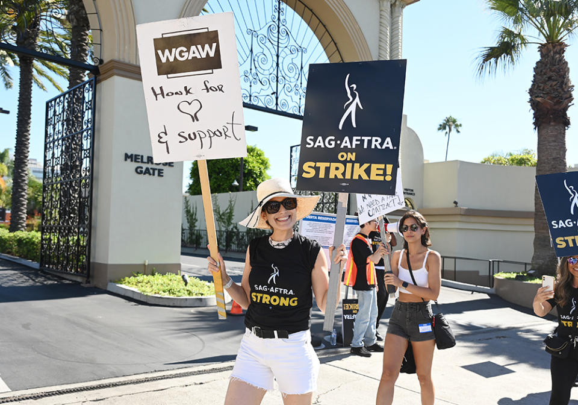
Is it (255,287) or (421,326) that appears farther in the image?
(421,326)

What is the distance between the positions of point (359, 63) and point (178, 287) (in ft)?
24.0

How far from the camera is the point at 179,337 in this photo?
704 centimetres

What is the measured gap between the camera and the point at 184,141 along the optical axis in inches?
133

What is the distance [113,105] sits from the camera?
36.3 ft

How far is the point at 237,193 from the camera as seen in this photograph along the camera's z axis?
31.3m

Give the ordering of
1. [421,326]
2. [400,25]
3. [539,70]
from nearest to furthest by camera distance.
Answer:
1. [421,326]
2. [539,70]
3. [400,25]

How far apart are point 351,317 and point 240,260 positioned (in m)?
18.3

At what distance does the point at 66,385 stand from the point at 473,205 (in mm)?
18610

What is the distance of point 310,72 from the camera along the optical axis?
4.05 metres

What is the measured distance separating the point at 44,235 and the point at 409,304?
41.5ft

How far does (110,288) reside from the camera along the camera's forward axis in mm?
10703

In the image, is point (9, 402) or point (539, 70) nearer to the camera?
point (9, 402)

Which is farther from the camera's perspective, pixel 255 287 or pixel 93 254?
pixel 93 254

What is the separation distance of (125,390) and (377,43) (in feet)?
47.0

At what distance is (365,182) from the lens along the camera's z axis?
3.84 m

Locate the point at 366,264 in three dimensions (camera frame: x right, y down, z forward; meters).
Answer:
(1.07, 0.87, 6.77)

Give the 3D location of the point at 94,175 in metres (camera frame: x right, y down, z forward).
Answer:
(-4.62, -0.65, 11.60)

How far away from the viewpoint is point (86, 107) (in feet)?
39.6

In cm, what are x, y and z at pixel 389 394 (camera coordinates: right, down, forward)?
(78, 149, 379)

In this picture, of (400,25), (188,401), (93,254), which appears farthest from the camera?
(400,25)

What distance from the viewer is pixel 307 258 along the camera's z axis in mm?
2994

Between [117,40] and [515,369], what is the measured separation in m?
10.2
